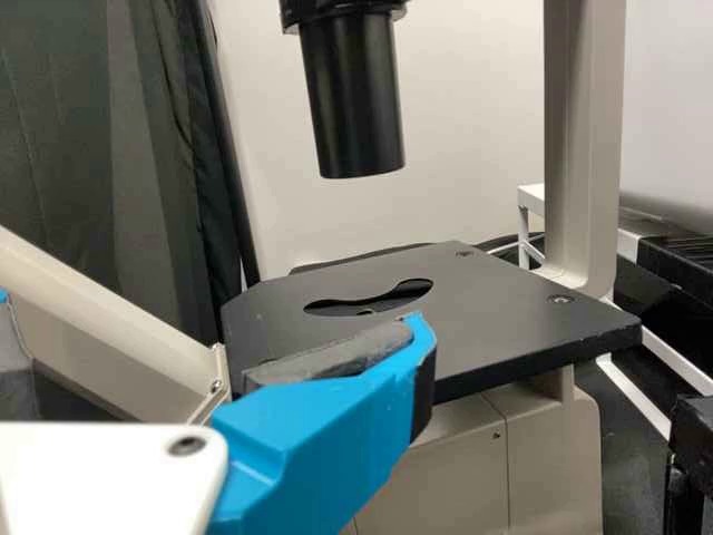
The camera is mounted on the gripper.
How far apart, point to point, are the black cylinder at [354, 100] and the spot at [605, 217] (mm)?
164
Can you tell how far the black cylinder at [354, 100] is from the camera (mm)?
228
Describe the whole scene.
A beige instrument that looks like a microscope stands in front of a pale wall, with a flat black stage that has a curved opening in it and a black tube hanging above. A blue gripper finger with a grey pad reaches in from the lower left. Dark fabric hangs on the left, and a white frame with dark items is on the right.
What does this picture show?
It shows a blue gripper finger in front of a beige, microscope-like instrument with a black stage and a black tube above it.
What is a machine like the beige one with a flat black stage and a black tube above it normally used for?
It looks like a microscope, which is normally used to view very small things up close.
Work out whether the spot at [605, 217] or the spot at [380, 70] is the more distant one.
spot at [605, 217]
